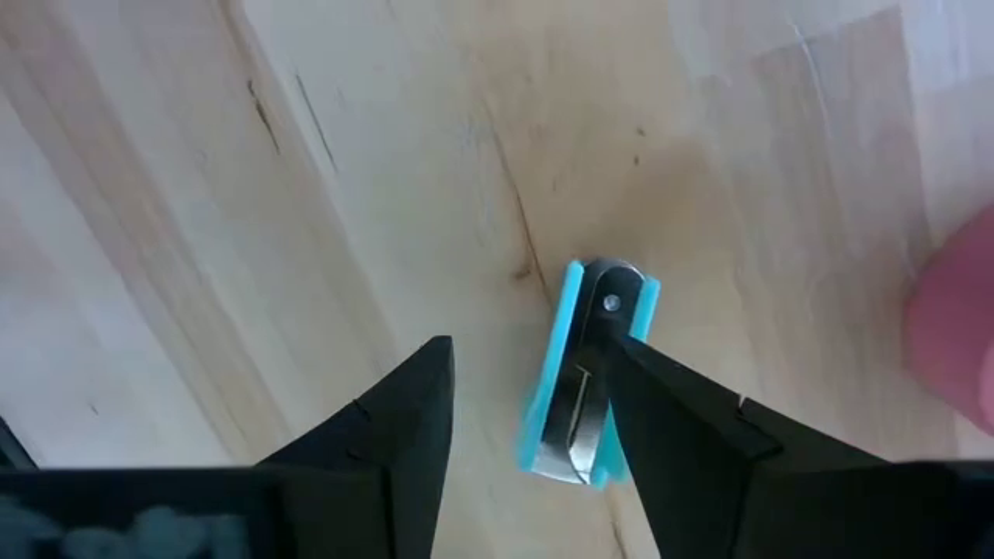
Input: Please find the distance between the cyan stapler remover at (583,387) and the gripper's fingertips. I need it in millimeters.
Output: Estimated at 17mm.
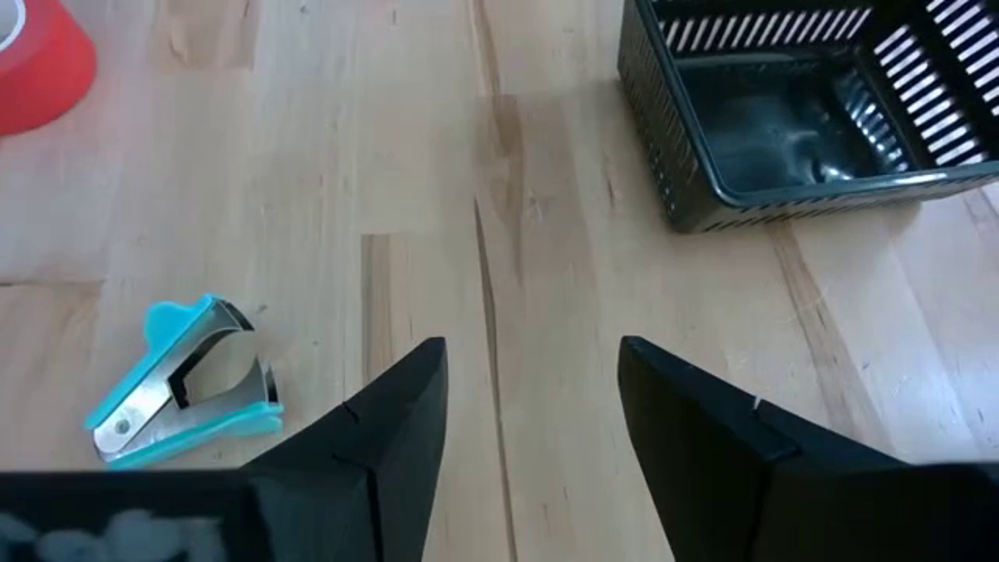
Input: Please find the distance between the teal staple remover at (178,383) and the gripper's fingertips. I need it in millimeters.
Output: Estimated at 118mm.
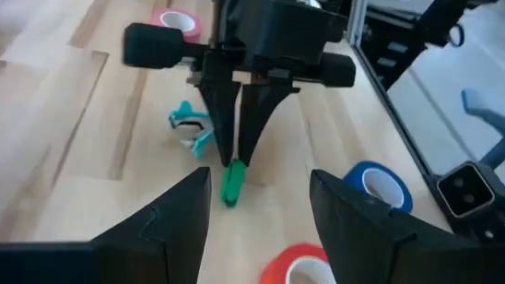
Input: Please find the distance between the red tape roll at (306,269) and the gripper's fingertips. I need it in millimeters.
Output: Estimated at 136mm.
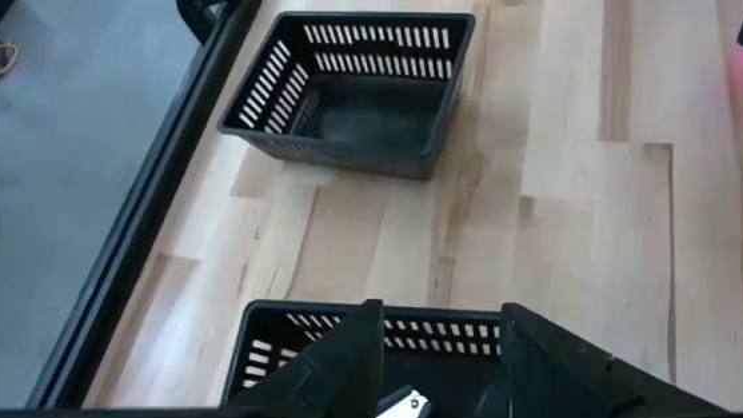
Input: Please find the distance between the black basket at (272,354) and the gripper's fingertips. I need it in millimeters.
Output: Estimated at 162mm.
